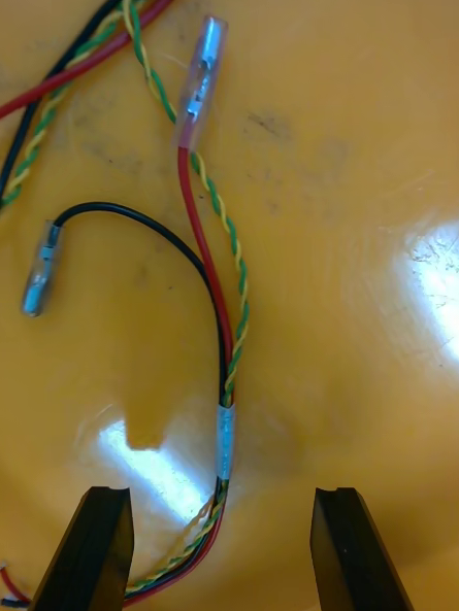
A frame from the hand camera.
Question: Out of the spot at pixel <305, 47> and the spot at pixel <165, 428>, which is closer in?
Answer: The spot at pixel <305, 47>.

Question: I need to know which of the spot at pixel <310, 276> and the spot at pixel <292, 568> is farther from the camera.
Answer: The spot at pixel <292, 568>.

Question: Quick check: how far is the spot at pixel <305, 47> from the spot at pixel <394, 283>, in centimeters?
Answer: 5.3 centimetres.

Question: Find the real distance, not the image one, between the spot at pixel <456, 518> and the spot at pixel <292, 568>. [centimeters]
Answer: 5.3 centimetres.

